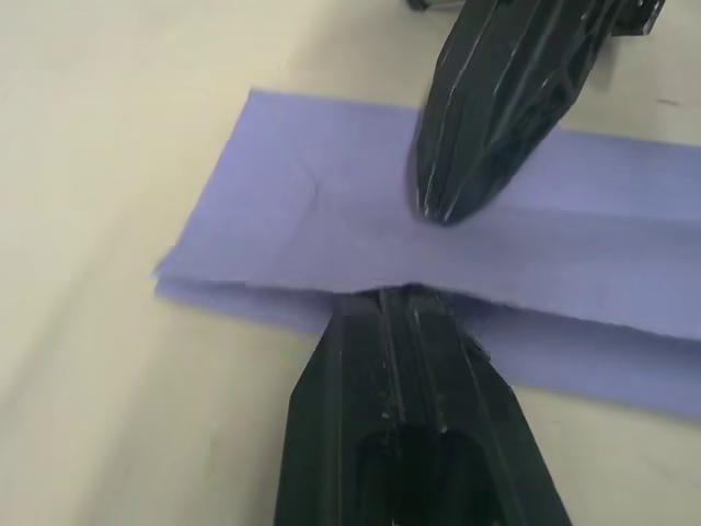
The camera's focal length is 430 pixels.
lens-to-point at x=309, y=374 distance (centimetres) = 6.7
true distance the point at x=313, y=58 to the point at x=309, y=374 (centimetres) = 11.4
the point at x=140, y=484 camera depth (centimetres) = 8.1
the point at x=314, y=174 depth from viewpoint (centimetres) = 11.1
